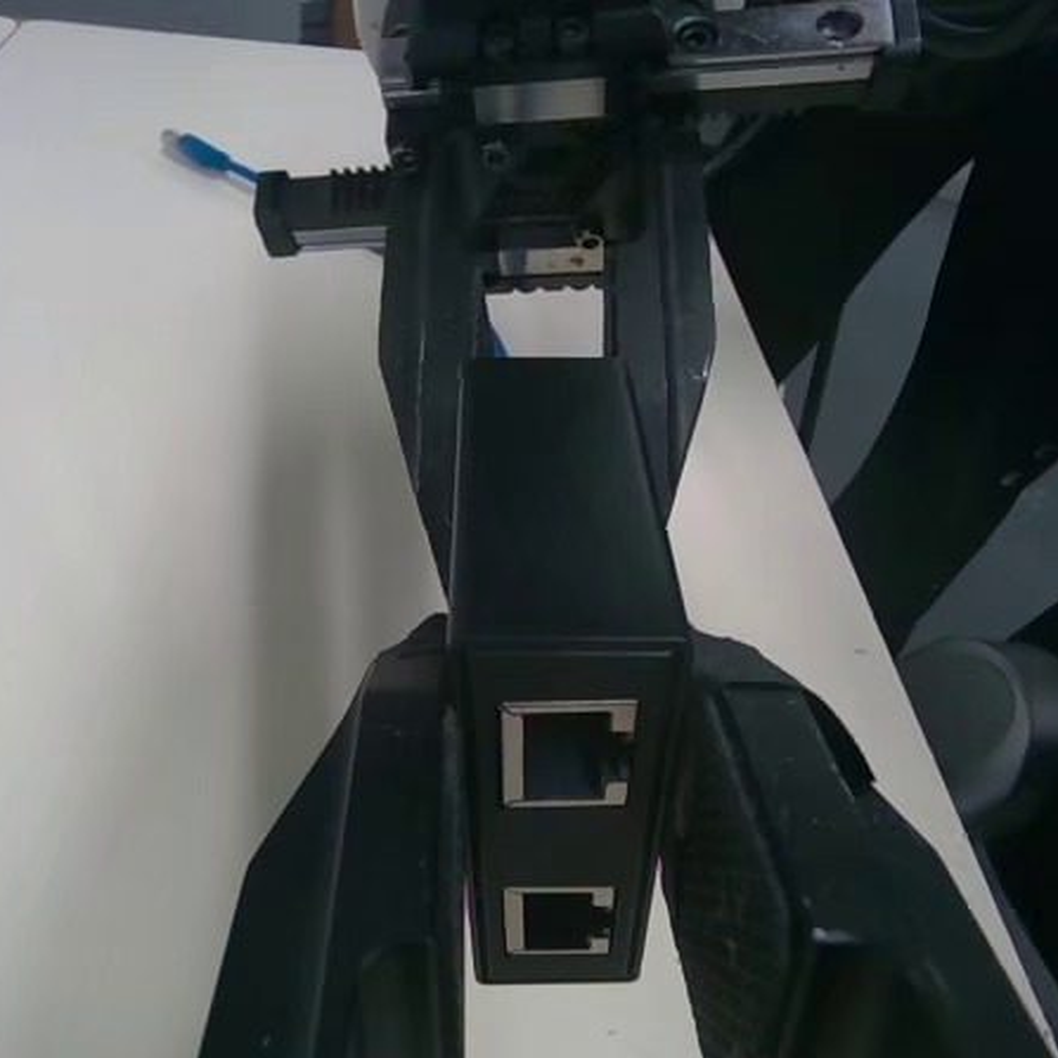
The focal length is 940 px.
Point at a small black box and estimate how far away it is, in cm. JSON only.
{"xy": [559, 571], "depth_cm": 8.5}
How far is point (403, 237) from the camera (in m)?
0.14
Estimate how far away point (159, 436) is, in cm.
31.7
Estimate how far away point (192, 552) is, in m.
0.28
